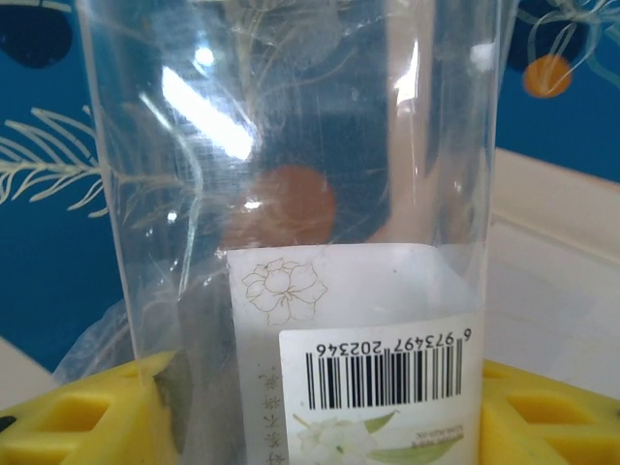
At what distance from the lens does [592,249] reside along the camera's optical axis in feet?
2.06

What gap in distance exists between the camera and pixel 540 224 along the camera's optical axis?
0.68 meters

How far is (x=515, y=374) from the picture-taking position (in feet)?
0.25

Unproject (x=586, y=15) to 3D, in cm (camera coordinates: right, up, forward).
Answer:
(34.0, 26.6, 46.5)

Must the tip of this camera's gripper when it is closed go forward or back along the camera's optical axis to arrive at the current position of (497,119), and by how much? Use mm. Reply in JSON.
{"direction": "forward", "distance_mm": 525}

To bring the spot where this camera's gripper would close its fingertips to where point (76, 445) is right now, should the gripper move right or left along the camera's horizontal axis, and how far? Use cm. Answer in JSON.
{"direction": "left", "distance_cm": 3.8}

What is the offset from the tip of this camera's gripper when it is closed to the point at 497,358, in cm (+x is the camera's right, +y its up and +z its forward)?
(25.6, -14.0, 42.8)

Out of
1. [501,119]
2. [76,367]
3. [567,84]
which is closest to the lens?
[76,367]

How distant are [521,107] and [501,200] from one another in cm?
18.4

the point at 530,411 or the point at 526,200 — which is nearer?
the point at 530,411

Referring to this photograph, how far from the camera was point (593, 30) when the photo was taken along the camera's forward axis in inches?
18.44

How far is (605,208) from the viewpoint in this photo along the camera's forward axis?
58.1 cm

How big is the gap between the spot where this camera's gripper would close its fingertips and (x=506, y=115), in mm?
639

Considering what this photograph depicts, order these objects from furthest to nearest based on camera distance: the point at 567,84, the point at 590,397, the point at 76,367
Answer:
the point at 567,84 → the point at 76,367 → the point at 590,397

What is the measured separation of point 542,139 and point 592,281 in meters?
0.23

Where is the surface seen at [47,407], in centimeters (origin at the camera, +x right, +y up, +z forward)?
(-4.7, -3.1, 6.7)

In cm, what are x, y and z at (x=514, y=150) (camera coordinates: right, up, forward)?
(34.0, 13.6, 63.0)

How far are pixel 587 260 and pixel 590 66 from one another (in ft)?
0.99

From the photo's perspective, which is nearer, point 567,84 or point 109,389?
point 109,389

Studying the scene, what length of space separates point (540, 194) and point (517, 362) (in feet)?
0.97

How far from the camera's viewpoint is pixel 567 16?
0.48 m

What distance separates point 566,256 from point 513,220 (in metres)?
0.11

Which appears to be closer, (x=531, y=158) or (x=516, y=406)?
(x=516, y=406)

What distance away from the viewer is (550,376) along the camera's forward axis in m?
0.49

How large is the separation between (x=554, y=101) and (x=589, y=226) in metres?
0.22

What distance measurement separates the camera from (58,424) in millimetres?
64

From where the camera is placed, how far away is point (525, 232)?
676mm
